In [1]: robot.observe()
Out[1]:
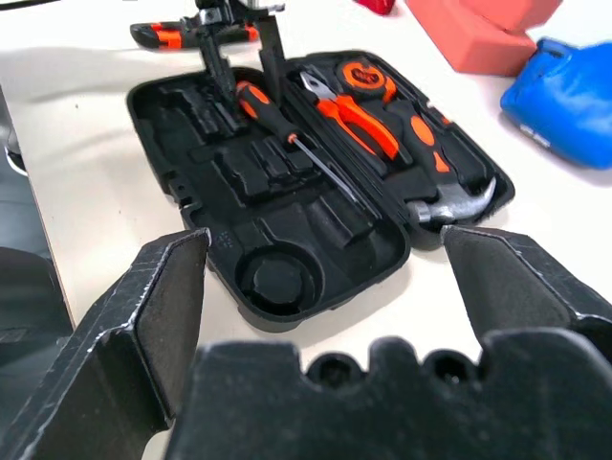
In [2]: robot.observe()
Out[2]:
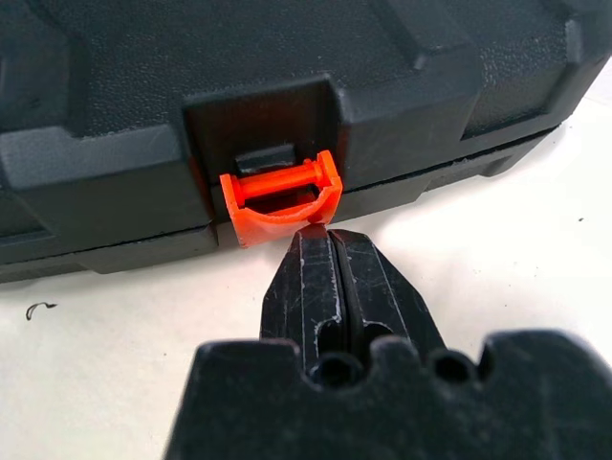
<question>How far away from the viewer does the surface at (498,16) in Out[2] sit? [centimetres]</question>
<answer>The depth is 10.8 cm.</answer>
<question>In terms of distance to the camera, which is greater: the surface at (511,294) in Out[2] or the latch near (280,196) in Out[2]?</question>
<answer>The surface at (511,294) in Out[2] is further away.</answer>
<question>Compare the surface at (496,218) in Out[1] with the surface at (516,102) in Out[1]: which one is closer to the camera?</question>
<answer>That's the surface at (496,218) in Out[1].</answer>
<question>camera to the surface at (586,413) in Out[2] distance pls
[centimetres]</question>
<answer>Roughly 4.9 cm from the viewpoint.</answer>
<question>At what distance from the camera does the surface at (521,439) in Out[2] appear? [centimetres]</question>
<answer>Close to 4.7 cm.</answer>
